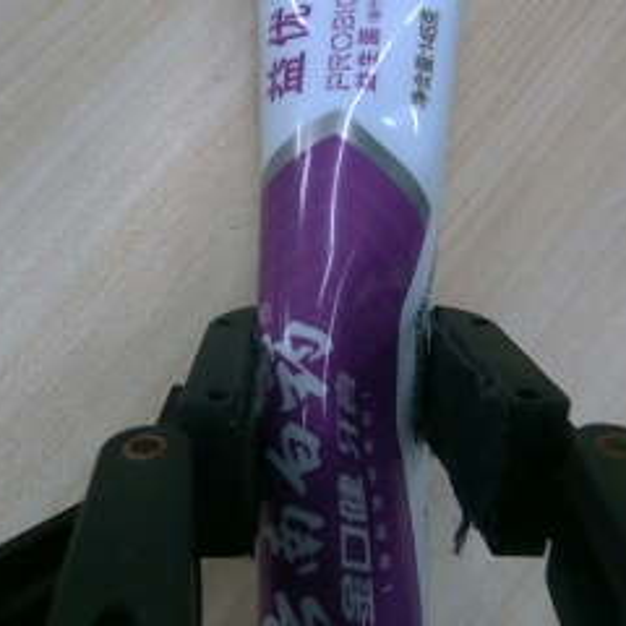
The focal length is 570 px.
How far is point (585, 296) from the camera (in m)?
0.124
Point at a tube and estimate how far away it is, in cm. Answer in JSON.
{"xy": [358, 56], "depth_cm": 8.4}
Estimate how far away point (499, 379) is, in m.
0.071
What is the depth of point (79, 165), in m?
0.110
